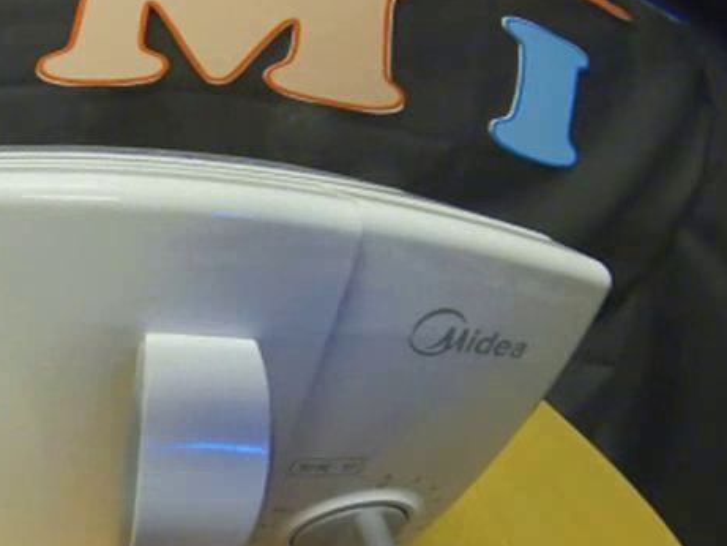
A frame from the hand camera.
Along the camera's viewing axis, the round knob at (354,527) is 130 mm out.
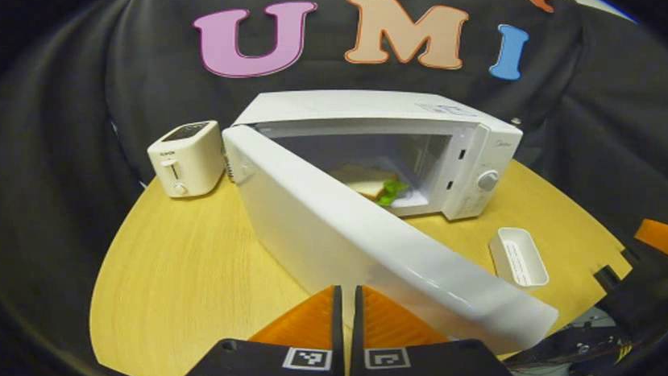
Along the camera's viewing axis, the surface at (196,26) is 474 mm out.
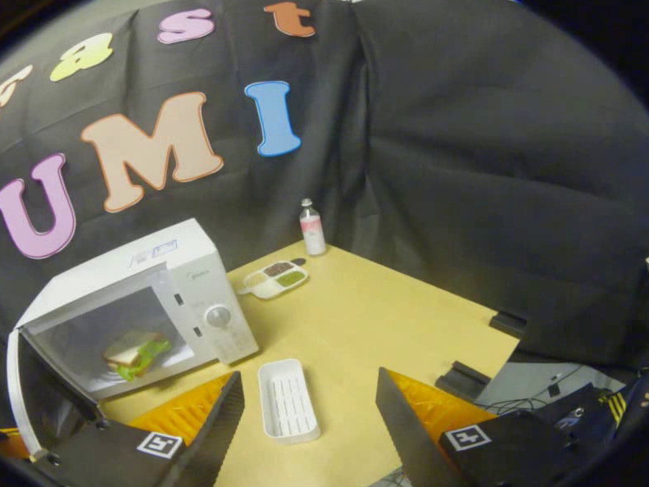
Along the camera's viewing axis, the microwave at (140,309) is 547 mm out.
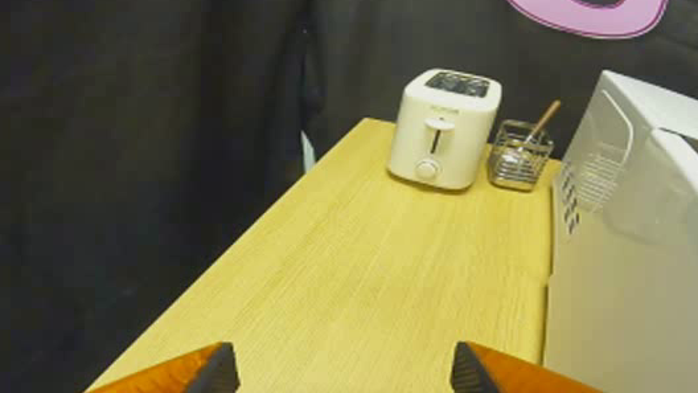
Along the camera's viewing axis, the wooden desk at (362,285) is 418 mm out.
